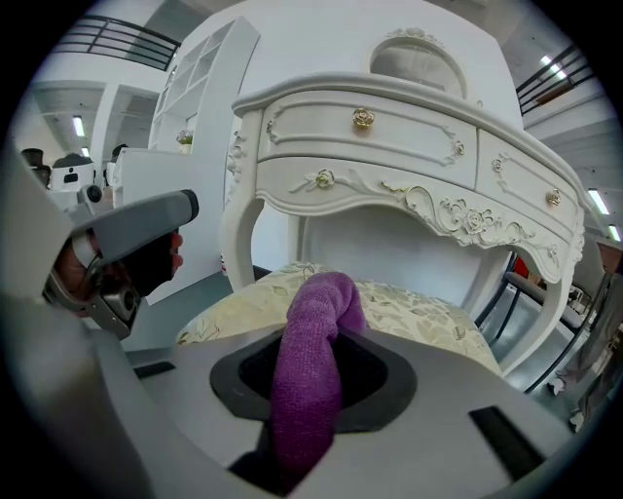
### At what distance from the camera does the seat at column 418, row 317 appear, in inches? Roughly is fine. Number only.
6

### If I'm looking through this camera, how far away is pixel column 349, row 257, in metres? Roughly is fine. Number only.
0.71

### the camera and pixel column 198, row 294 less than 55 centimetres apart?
No.

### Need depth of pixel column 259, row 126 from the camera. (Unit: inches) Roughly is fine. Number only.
10

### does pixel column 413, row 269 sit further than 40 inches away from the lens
No.

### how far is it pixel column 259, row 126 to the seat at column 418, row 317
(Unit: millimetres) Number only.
427

